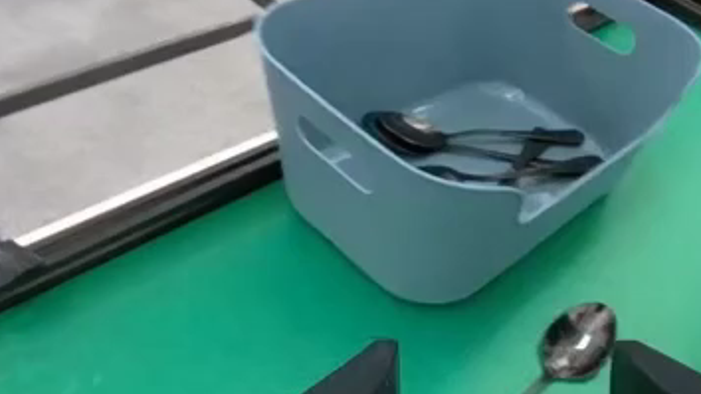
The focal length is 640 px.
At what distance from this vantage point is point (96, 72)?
6.222ft

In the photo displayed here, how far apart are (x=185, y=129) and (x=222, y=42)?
16.76 inches

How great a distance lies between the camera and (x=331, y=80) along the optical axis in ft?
1.407

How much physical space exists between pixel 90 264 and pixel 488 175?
0.855 feet

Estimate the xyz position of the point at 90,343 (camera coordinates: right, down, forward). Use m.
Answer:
(-0.132, 0.076, 0.347)

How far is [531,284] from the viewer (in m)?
0.400

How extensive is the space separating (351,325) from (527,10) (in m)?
0.286

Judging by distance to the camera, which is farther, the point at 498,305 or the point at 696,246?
the point at 696,246

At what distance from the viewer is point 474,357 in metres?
0.356

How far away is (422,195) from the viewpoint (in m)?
0.302

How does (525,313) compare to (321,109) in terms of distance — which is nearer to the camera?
(321,109)

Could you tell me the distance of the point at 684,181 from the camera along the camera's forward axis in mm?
493

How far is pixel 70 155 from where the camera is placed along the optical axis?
164.6 centimetres

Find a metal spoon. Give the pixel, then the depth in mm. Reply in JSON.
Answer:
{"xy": [531, 389], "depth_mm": 343}

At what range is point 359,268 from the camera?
0.397 meters

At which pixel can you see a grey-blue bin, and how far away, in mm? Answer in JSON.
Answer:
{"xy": [472, 113], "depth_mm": 513}

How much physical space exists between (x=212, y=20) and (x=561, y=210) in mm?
1930

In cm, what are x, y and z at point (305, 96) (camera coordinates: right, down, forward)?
(-2.0, -4.9, 32.7)

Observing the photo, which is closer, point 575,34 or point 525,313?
point 525,313
